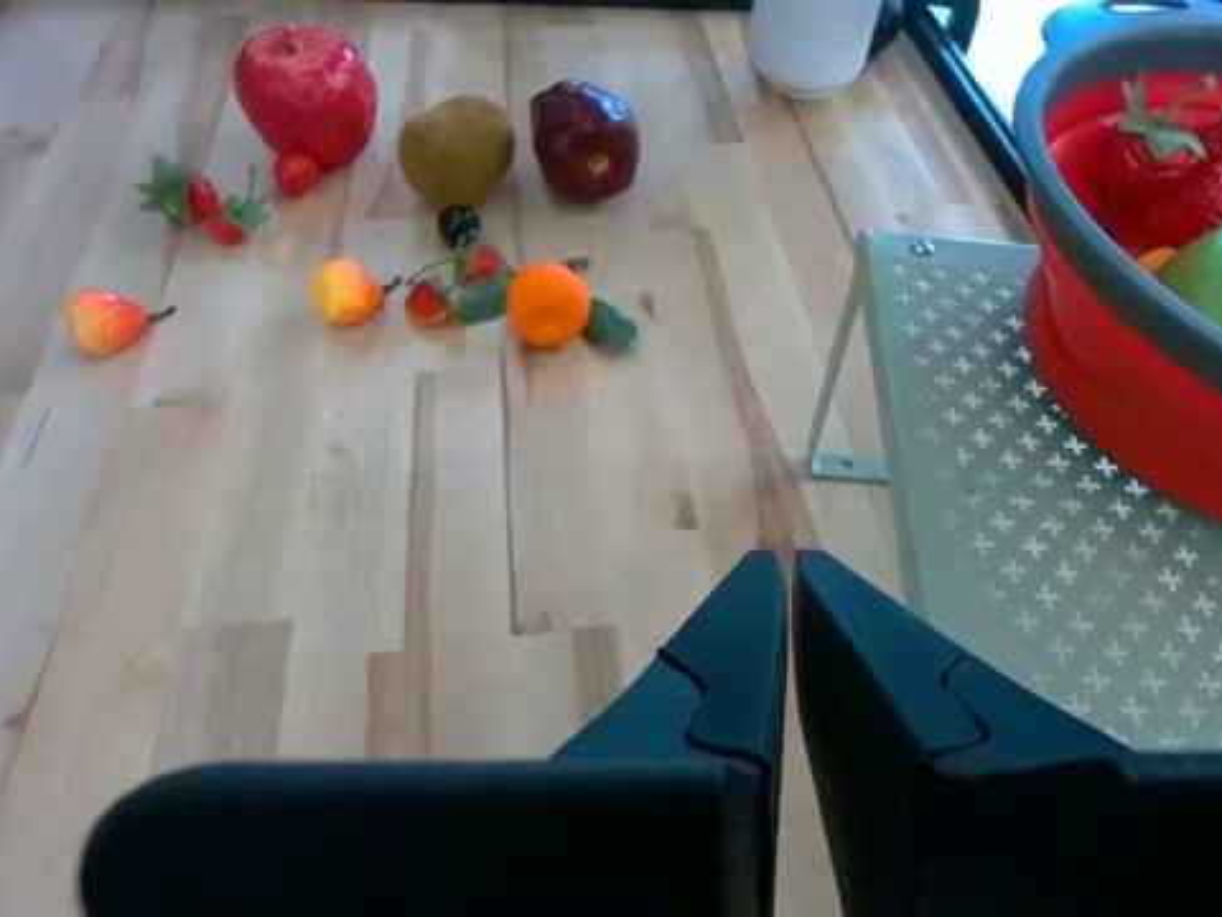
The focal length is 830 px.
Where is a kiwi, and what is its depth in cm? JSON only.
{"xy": [456, 143], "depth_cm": 47.7}
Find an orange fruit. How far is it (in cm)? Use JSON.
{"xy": [546, 296], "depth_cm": 42.5}
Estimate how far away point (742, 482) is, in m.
0.408
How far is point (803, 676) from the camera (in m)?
0.094
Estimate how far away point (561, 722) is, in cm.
32.8
